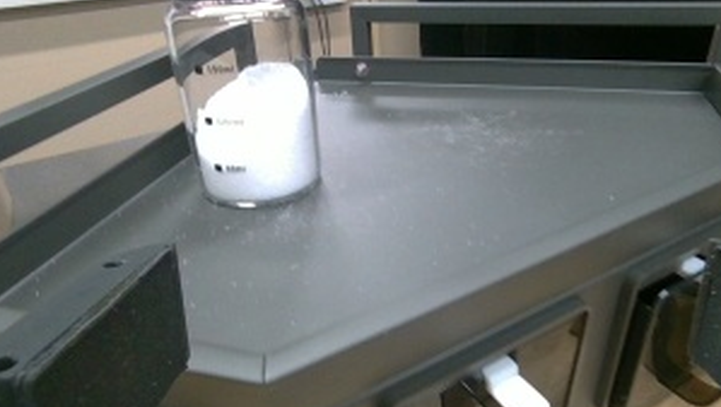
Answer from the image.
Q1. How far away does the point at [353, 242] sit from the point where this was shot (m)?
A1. 0.210 meters

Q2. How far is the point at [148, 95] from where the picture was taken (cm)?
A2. 154.8 centimeters

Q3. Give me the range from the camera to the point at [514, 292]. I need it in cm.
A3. 13.7 centimeters

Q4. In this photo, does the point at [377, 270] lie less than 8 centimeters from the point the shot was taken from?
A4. No

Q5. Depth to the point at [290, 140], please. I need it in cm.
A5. 22.7 centimeters

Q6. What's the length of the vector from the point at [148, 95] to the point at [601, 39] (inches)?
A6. 47.9 inches

